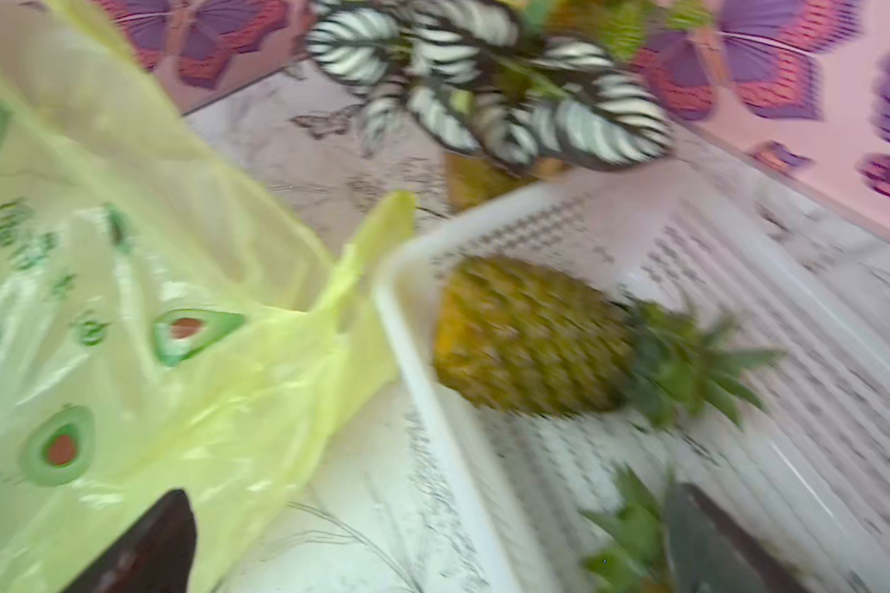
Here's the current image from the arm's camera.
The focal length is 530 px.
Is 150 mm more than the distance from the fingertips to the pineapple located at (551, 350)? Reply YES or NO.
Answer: NO
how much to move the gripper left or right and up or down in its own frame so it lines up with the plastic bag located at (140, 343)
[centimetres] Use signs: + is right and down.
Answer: (-19.5, 13.9)
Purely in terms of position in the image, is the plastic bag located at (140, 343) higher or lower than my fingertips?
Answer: higher
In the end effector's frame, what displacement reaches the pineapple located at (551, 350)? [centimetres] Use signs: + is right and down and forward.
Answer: (7.5, 12.7, 19.8)
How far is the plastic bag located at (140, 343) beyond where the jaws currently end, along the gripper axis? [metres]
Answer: 0.218
